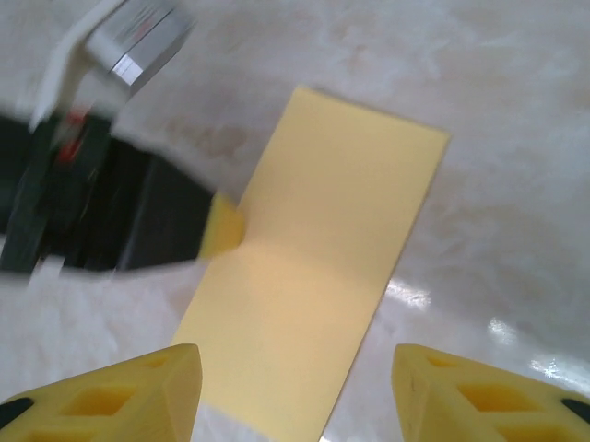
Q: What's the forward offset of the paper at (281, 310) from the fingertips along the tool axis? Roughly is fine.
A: Roughly 0.10 m
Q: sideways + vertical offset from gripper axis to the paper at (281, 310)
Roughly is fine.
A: 0.01 m to the left; 0.07 m down
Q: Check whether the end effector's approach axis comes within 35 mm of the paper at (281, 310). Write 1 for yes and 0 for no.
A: 0
